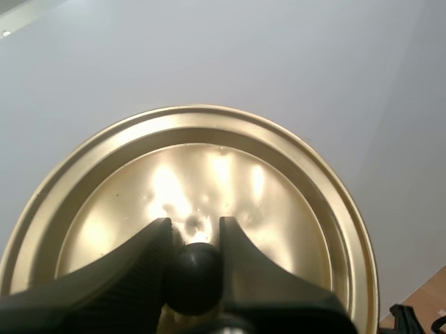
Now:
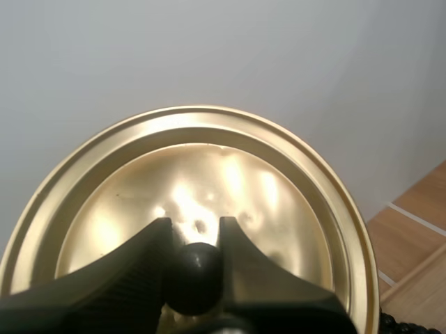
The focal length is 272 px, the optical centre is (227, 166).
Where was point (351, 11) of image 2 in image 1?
[376, 68]
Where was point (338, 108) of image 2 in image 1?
[380, 153]
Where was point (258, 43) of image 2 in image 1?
[293, 110]
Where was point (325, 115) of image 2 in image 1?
[368, 161]
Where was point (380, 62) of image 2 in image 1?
[417, 106]
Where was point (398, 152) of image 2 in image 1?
out of view
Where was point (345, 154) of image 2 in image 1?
[397, 196]
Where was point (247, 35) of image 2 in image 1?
[284, 105]
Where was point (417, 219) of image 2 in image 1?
out of view
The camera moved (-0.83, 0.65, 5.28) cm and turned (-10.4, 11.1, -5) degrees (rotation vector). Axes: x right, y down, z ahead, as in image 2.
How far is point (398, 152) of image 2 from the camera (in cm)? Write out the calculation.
Match in image 1: out of view, so can't triangulate
Estimated depth ≈ 61.3 cm
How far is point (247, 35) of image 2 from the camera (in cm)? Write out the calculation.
Match in image 1: (284, 105)
Lens distortion: small
Without the rotation = (284, 105) rotated by (10.4, -11.1, 5) degrees = (240, 56)
Parallax in y = 56 - 35 = 21 px
Pixels from centre = 56 - 166 = -110 px
Depth = (focal length · move down - pixels from centre · move ahead) / parallax = (272 · 0.65 - (-110) · 5.28) / 21 = (176.8 - (-580.8)) / 21 = 757.6 / 21 = 36.1 cm
